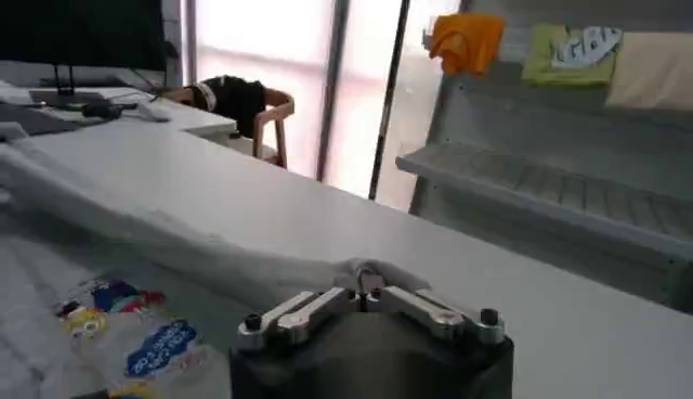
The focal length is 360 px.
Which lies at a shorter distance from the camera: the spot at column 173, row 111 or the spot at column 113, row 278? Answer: the spot at column 113, row 278
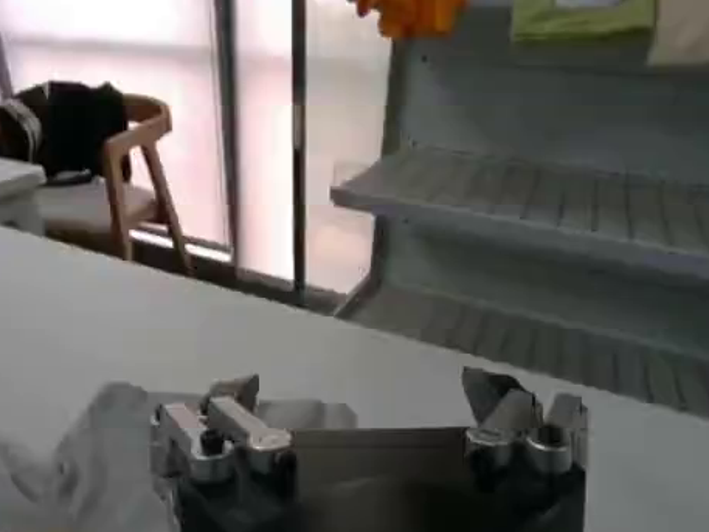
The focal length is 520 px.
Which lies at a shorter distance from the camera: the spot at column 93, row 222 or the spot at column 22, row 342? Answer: the spot at column 22, row 342
